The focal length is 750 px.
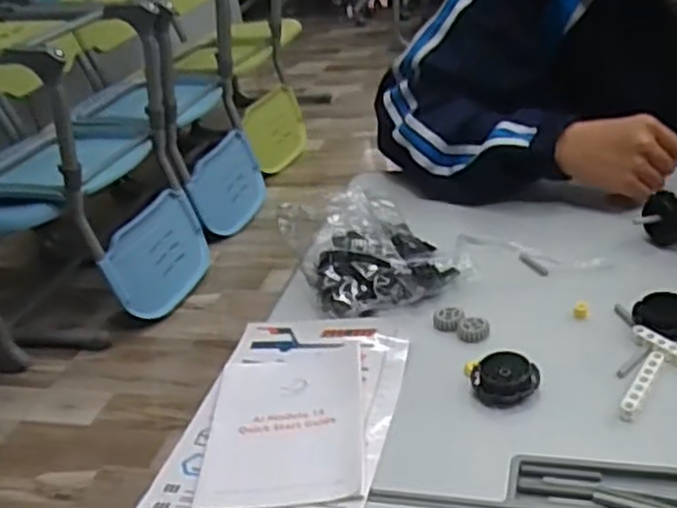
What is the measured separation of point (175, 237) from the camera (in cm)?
178.2

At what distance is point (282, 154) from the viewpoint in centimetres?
223.8

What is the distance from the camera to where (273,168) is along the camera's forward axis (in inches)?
86.40

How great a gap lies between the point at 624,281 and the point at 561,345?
9.7cm

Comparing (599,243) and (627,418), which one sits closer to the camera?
(627,418)

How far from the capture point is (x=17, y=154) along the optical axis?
1713 millimetres

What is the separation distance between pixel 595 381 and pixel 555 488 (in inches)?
3.93

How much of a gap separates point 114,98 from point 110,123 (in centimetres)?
7.6

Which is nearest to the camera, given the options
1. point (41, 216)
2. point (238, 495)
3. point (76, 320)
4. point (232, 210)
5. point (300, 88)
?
point (238, 495)

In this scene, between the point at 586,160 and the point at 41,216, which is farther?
the point at 41,216

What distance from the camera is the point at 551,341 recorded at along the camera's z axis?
0.573 metres

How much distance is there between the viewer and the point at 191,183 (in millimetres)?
1876

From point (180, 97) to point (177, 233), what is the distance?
413 mm

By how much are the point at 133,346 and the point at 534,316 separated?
121.5cm

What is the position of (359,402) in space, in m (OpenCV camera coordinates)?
(0.015, 0.106, 0.540)

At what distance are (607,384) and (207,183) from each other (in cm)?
152.1

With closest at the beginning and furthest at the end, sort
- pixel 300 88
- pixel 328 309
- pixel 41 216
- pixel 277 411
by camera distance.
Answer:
pixel 277 411 → pixel 328 309 → pixel 41 216 → pixel 300 88

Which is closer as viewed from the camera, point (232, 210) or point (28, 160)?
point (28, 160)

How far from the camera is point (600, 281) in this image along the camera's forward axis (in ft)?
2.046

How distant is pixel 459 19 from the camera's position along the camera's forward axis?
83.7 centimetres

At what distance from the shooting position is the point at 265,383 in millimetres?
570

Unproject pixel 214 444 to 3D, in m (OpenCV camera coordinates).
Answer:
(-0.086, 0.132, 0.525)

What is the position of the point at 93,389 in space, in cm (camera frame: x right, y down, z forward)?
(-48.5, 26.9, 151.7)
